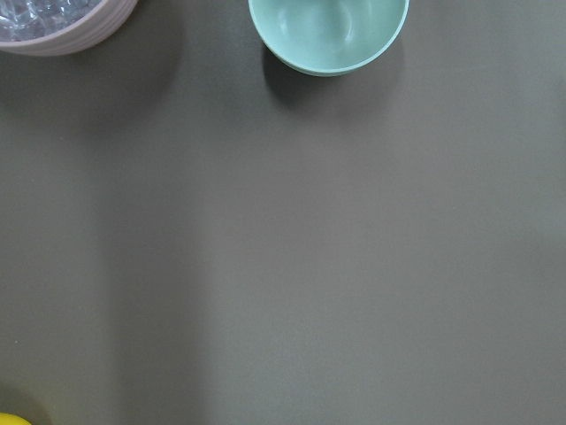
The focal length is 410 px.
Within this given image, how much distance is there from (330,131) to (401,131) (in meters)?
0.070

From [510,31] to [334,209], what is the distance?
9.65 inches

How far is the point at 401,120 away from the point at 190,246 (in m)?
0.239

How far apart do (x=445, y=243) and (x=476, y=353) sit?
0.365 feet

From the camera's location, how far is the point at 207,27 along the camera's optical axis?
398 millimetres

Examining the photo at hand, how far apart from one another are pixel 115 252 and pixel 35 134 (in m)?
0.139

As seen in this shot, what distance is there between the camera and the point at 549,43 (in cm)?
39.9

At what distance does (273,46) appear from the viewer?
340mm

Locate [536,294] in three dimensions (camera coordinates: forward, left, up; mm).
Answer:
(397, -245, -81)

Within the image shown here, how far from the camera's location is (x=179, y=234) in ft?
1.300

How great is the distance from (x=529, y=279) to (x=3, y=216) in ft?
1.686

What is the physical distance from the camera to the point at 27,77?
397mm

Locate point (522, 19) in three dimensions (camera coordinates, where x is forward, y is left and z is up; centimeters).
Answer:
(39.9, -23.3, 18.8)

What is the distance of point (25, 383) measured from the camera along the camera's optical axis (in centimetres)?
39.4

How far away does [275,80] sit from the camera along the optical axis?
15.66 inches

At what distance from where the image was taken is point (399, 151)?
0.397 metres

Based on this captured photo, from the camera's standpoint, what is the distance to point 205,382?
15.55 inches

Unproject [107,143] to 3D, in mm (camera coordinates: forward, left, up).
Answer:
(397, 171, 65)
